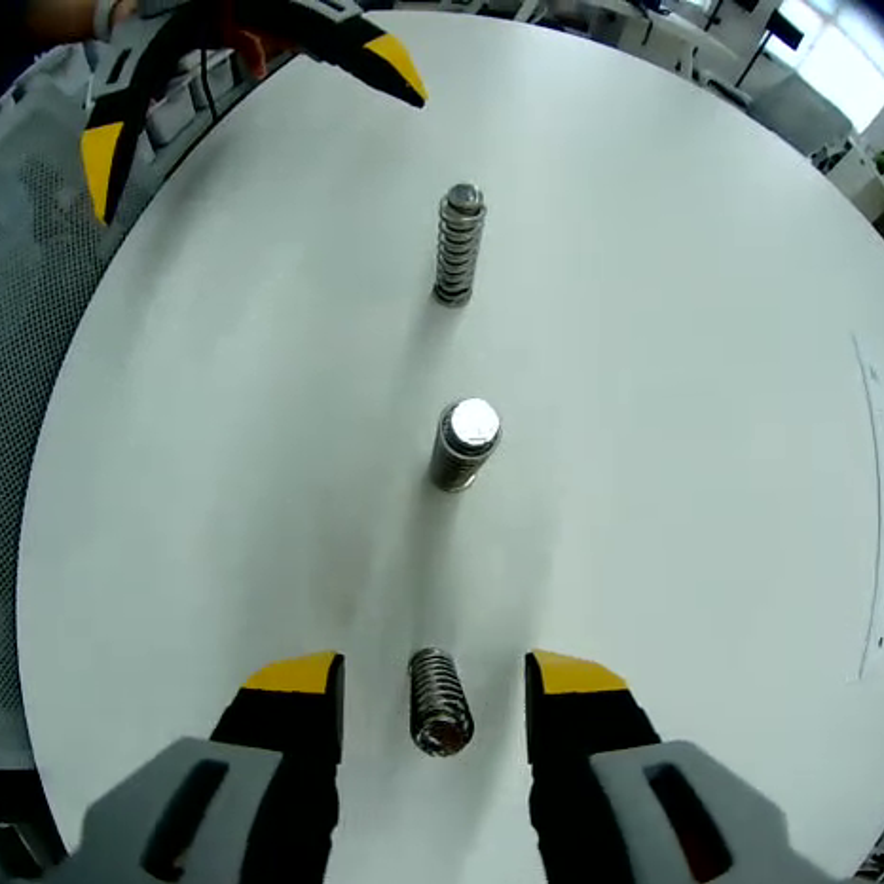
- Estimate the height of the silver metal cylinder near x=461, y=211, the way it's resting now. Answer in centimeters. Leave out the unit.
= 6.0
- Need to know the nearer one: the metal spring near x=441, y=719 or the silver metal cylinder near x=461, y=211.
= metal spring
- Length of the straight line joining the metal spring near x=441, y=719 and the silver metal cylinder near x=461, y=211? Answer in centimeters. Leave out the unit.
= 14.7
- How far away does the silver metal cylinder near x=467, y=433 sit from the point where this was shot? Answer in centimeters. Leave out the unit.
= 9.4
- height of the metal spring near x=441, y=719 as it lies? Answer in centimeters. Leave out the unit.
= 6.0
